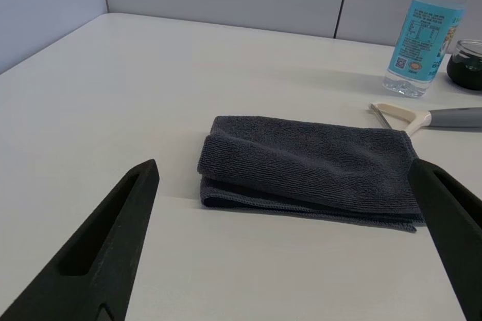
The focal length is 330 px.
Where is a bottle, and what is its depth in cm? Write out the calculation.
Position in the image: (435, 13)
Opposite edges: (400, 32), (446, 49)
Size in pixels = sqrt((446 - 400)^2 + (49 - 32)^2) = 49 px
Real size: about 5.6 cm
Depth = focal length * real size / size in pixels = 330 * 5.6 / 49 = 37.7 cm
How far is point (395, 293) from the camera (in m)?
0.206
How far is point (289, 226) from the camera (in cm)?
24.0
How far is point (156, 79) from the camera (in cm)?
39.7
